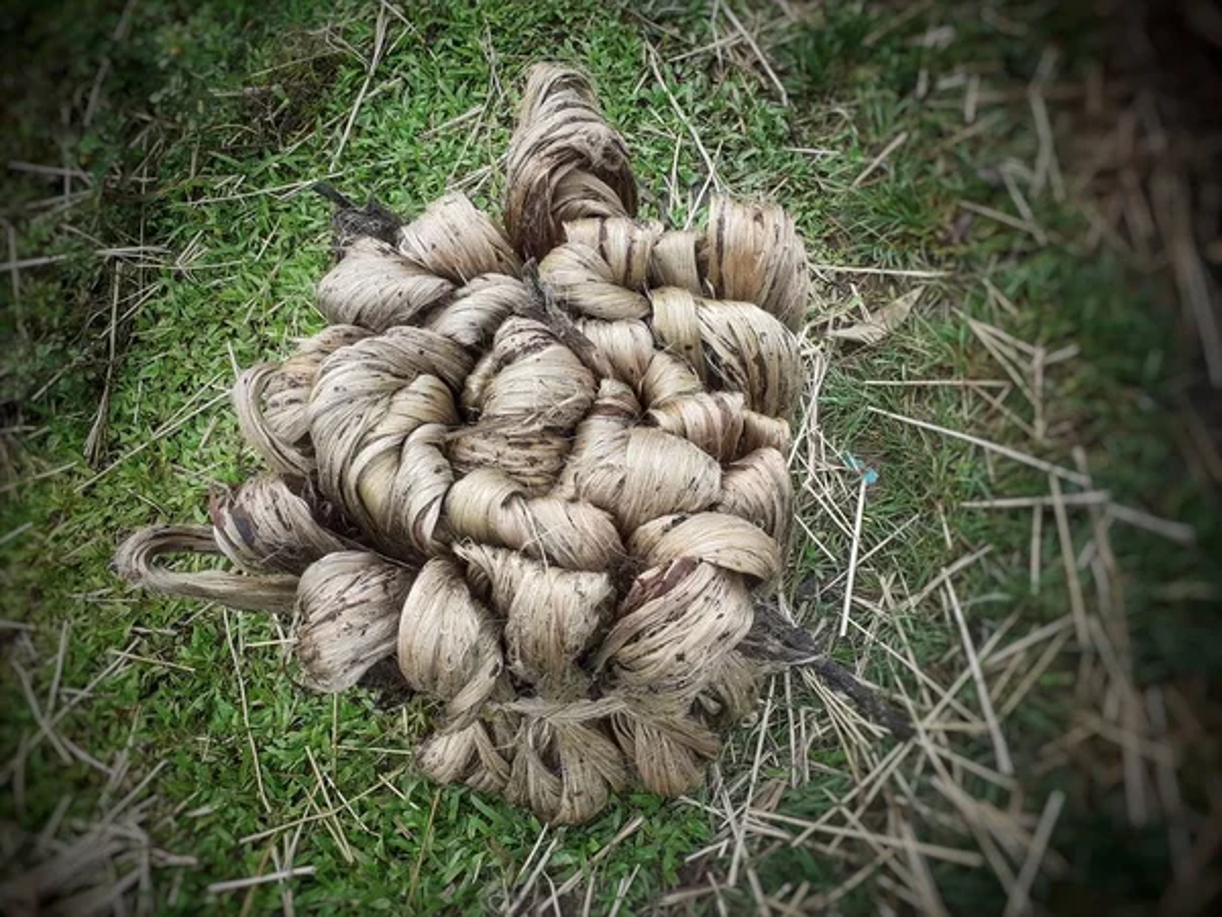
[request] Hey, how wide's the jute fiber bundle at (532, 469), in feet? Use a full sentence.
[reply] The jute fiber bundle at (532, 469) is roughly 2.0 feet across.
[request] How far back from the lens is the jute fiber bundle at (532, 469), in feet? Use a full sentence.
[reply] Seen from the camera, the jute fiber bundle at (532, 469) lies at a depth of 4.1 feet.
